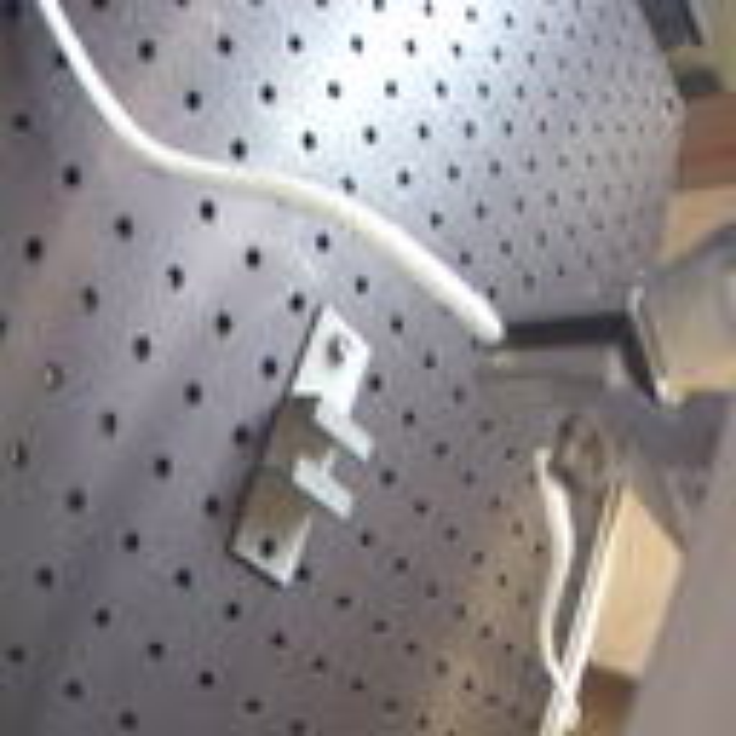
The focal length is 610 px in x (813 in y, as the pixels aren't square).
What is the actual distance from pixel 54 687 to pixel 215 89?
0.620 ft

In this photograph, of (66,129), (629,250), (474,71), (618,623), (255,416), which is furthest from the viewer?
(618,623)

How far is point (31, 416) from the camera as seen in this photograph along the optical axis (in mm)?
191

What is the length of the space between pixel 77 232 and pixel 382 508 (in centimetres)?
16.7

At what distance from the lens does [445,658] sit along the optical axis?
315 millimetres

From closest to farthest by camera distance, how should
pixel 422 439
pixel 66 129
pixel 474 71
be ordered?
pixel 66 129 → pixel 422 439 → pixel 474 71

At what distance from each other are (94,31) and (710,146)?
4.045 feet

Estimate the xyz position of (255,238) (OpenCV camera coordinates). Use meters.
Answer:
(-0.049, -0.042, 0.246)

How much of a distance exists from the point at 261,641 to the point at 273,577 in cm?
2.2

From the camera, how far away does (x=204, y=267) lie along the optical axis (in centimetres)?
23.2

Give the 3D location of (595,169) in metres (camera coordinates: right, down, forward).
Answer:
(0.158, -0.109, 0.404)

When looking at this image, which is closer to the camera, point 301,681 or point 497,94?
point 301,681

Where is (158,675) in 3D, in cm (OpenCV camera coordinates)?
(-8.6, 9.1, 21.9)

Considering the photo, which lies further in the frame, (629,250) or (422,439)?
(629,250)

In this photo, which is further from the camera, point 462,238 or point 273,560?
point 462,238

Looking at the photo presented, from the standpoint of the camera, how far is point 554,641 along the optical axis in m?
0.378

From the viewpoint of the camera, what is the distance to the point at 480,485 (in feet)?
1.081

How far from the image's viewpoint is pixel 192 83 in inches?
8.95

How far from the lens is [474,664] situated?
32.9 centimetres

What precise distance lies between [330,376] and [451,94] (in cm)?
14.0

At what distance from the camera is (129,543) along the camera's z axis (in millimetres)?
227

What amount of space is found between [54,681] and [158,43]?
19.0 centimetres

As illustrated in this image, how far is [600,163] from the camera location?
0.409 m
